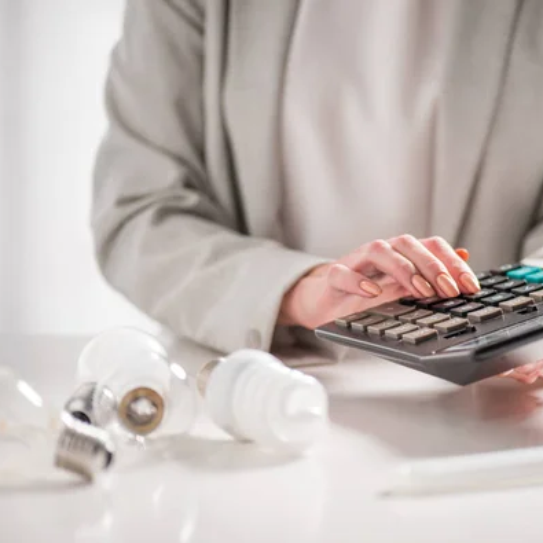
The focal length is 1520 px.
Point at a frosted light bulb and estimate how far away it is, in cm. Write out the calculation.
Pixel: (264, 400)
Endpoints: (200, 373), (326, 428)
Apparent span = sqrt((326 - 200)^2 + (428 - 373)^2) = 137 px
True span ≈ 6.8 cm
Distance = focal length * true span / apparent span = 1520 * 6.8 / 137 = 75.4 cm
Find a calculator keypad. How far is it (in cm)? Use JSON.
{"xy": [469, 308], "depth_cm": 82.9}
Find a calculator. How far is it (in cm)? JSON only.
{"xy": [502, 322], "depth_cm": 80.3}
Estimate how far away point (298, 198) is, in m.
1.16
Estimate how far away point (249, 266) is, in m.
1.00
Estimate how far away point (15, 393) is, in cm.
72.9
